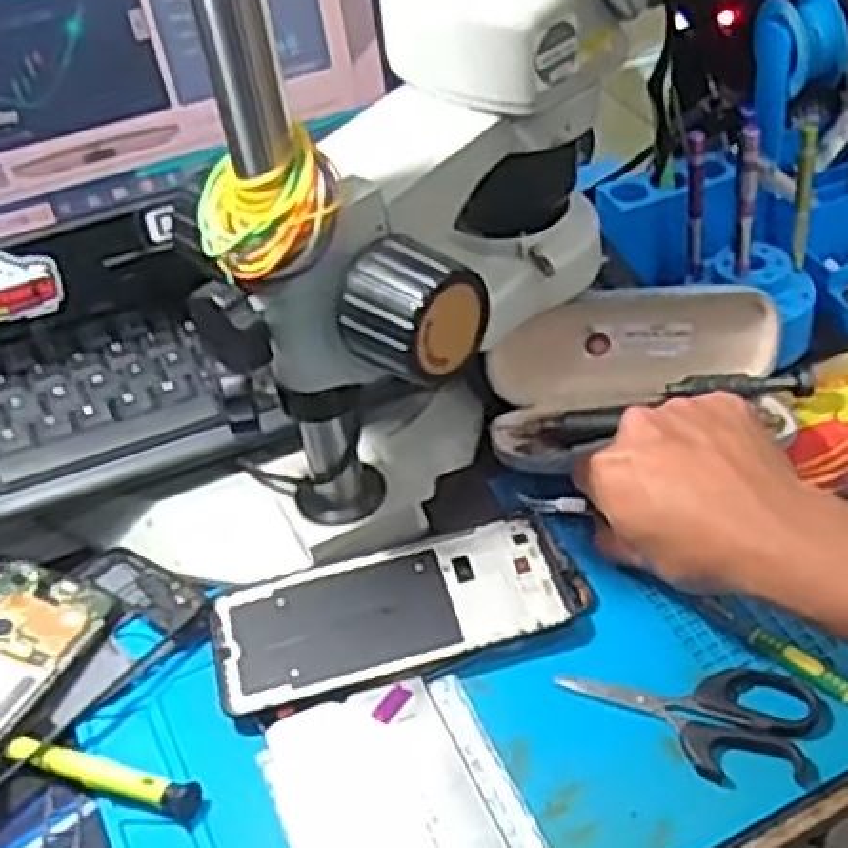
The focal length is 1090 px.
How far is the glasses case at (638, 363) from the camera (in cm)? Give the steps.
Edges: (489, 430), (781, 330)
Physical span parallel to the image plane ≈ 16.4 cm
Apparent span = sqrt((781 - 489)^2 + (430 - 330)^2) = 309 px
Depth = focal length * physical span / apparent span = 1090 * 16.4 / 309 = 57.9 cm
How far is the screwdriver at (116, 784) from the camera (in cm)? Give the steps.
Edges: (5, 749), (201, 807)
Physical span parallel to the image plane ≈ 8.5 cm
Apparent span = sqrt((201 - 5)^2 + (807 - 749)^2) = 204 px
Depth = focal length * physical span / apparent span = 1090 * 8.5 / 204 = 45.4 cm
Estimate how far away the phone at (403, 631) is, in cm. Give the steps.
Edges: (218, 677), (575, 564)
Physical span parallel to the image plane ≈ 17.5 cm
Apparent span = sqrt((575 - 218)^2 + (677 - 564)^2) = 374 px
Depth = focal length * physical span / apparent span = 1090 * 17.5 / 374 = 51.0 cm
